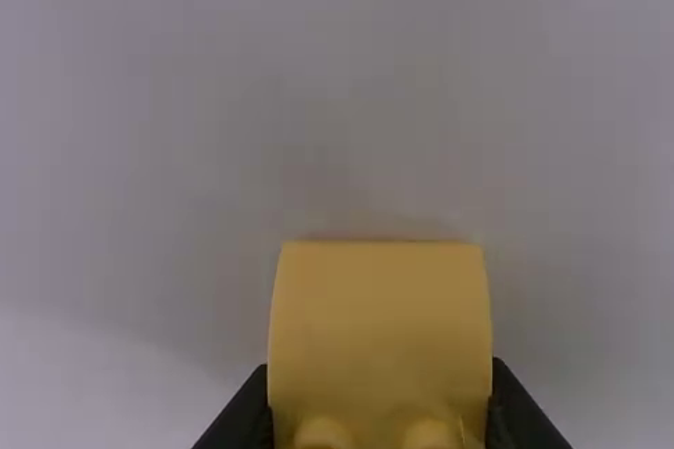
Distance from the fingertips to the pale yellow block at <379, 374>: 2.1 cm.
